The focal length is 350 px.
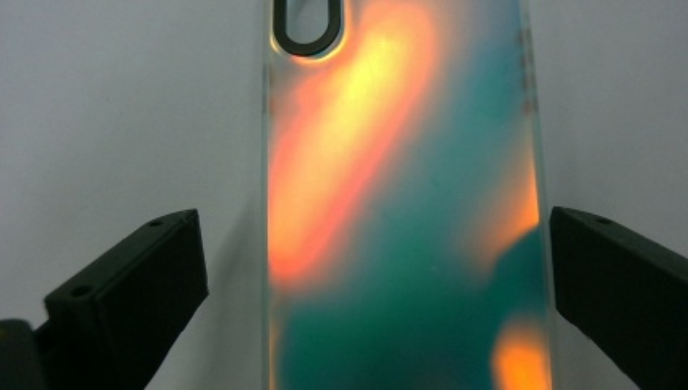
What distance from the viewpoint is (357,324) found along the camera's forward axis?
0.294ft

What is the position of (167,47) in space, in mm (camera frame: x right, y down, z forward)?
(-61, -51, 122)

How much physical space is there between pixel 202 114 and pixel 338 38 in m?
0.052

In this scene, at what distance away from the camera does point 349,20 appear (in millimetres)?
112

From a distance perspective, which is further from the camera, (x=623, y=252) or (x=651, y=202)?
(x=651, y=202)

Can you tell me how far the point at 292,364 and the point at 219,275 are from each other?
0.038 metres

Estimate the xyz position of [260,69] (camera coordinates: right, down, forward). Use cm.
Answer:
(-2.8, -4.2, 11.7)

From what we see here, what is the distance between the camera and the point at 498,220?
8.9cm

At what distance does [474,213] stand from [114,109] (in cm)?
12.3

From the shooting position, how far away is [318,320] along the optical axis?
9.1 centimetres

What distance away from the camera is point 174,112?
11.9cm

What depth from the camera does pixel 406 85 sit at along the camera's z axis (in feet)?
0.356

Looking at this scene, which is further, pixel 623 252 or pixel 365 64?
pixel 365 64

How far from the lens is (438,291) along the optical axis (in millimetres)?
88

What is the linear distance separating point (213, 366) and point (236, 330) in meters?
0.013

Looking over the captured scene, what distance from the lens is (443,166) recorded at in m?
0.100

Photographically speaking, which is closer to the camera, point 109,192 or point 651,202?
point 651,202

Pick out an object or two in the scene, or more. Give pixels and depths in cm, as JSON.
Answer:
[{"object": "case", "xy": [406, 244], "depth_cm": 9.0}]
